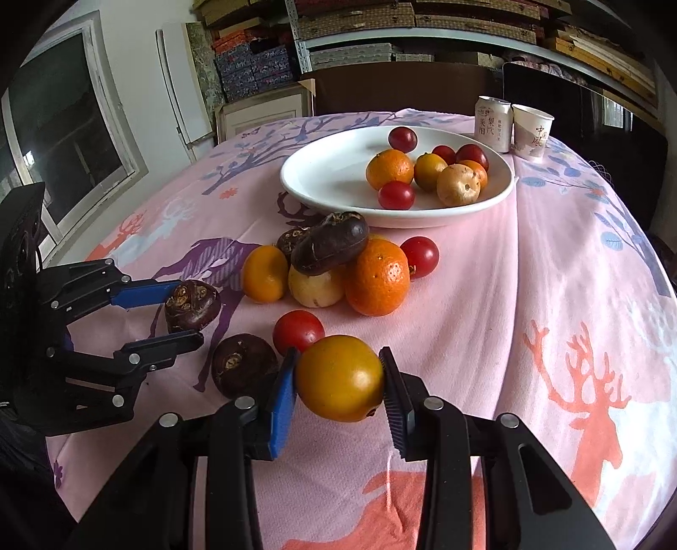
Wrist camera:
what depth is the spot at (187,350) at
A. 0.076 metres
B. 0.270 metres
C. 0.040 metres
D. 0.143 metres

D. 0.143 metres

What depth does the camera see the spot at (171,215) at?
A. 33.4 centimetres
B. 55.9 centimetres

A. 33.4 centimetres

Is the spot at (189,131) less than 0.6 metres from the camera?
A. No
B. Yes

A. No

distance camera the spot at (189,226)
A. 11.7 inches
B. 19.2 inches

A. 11.7 inches

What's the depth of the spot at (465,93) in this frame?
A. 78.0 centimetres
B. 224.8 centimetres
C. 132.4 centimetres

A. 78.0 centimetres

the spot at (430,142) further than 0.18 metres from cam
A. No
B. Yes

B. Yes

